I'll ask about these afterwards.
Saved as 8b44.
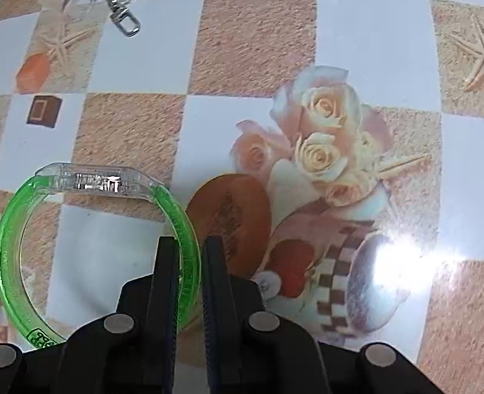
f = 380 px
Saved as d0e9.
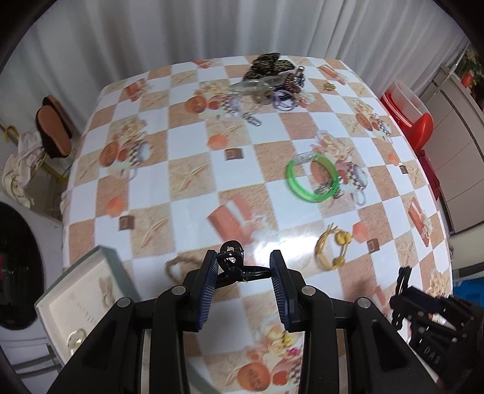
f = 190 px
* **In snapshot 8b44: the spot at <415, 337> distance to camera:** 15.2 cm
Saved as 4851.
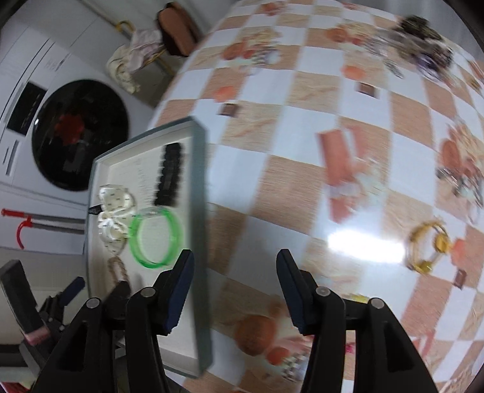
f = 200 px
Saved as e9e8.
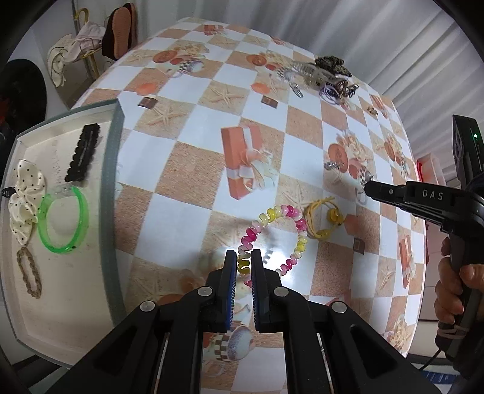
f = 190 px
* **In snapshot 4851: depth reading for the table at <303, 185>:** 18.3 cm
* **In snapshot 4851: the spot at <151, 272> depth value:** 21.3 cm
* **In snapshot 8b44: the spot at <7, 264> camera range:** 12.7 cm
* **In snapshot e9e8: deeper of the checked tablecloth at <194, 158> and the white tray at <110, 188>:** The checked tablecloth
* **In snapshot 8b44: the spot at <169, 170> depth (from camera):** 18.7 cm
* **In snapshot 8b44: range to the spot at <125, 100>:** 19.8 cm
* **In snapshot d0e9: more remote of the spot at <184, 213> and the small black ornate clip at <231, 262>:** The spot at <184, 213>
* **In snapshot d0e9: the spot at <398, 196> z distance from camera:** 26.2 cm
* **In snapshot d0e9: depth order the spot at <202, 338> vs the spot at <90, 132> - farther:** The spot at <90, 132>
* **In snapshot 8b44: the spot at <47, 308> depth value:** 19.1 cm
